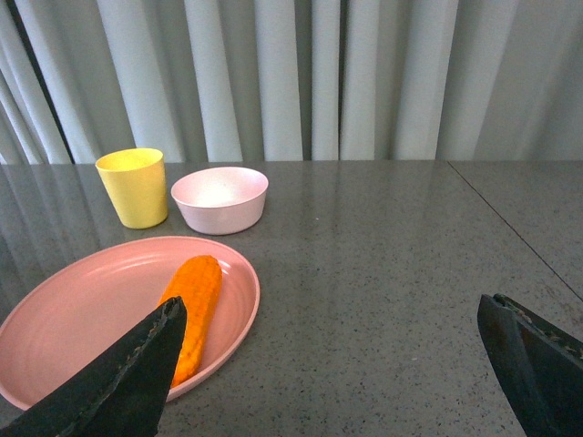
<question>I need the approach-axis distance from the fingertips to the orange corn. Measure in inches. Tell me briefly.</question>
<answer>6.4 inches forward.</answer>
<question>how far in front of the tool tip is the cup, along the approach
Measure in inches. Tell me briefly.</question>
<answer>Close to 11.9 inches.</answer>
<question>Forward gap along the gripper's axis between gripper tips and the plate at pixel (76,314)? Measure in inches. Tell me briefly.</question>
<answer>Looks like 6.2 inches.</answer>
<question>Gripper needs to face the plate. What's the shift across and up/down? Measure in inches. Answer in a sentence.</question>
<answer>Jog 7.8 inches left and 6.2 inches down.</answer>
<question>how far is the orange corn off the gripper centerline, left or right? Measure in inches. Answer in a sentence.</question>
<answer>I'd say 3.4 inches left.</answer>
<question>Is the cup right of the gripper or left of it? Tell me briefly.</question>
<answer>Easy: left.</answer>
